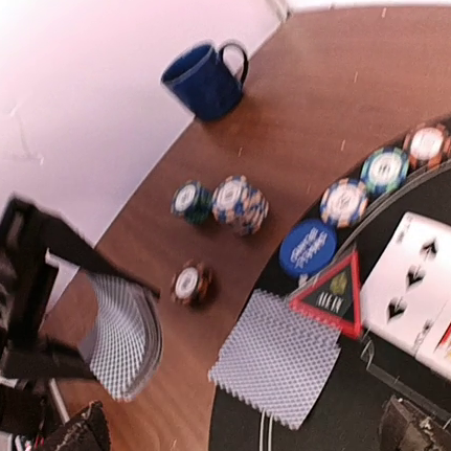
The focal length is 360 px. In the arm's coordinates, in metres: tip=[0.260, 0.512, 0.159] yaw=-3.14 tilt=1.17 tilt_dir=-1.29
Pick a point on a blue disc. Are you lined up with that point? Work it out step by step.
Blue disc: at (310, 246)
Where the gripper would land if it went straight down: (368, 444)
Error right in the image: about -0.019 m
Error up in the image: about 0.153 m
Image right, in the arm's axes = (cos(yaw), sin(yaw)) = (cos(-3.14), sin(-3.14)) = (-1.000, -0.002)
Image up, in the arm's axes = (-sin(yaw), cos(yaw)) = (0.002, -1.000)
Move = error right * image right + error up * image up = -0.019 * (-1.000, -0.002) + 0.153 * (0.002, -1.000) = (0.019, -0.153) m
Target = tip + move = (0.260, 0.512) + (0.019, -0.153) = (0.279, 0.359) m
Distance to move = sqrt(0.019^2 + (-0.153)^2) = 0.154 m
Lined up (within 0.02 m)? 0.154 >= 0.02, so no
